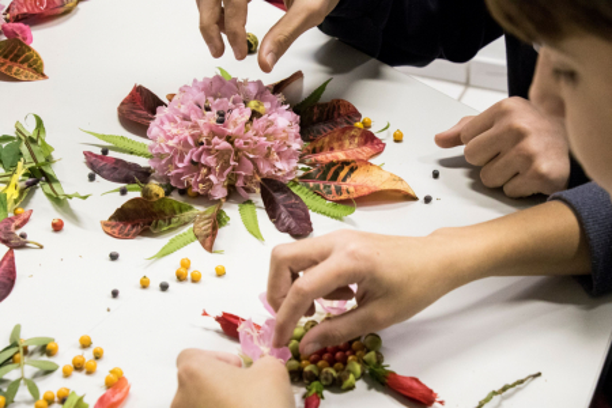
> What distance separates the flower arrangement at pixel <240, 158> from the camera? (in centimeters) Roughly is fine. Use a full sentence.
The flower arrangement at pixel <240, 158> is at a depth of 84 cm.
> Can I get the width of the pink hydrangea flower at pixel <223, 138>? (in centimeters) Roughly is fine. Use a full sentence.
From the image, the width of the pink hydrangea flower at pixel <223, 138> is estimated at 15 cm.
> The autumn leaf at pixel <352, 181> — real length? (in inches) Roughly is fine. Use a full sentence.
At full length, the autumn leaf at pixel <352, 181> measures close to 5 in.
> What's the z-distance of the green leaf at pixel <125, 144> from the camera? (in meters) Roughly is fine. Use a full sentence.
From the lens, the green leaf at pixel <125, 144> is about 0.91 m away.
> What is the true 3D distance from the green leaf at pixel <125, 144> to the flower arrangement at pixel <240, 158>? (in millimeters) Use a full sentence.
Between the green leaf at pixel <125, 144> and the flower arrangement at pixel <240, 158>, the distance is 145 mm.
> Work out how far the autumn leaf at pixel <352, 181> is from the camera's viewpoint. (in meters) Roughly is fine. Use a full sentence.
From where the picture was taken, the autumn leaf at pixel <352, 181> is about 0.87 m away.
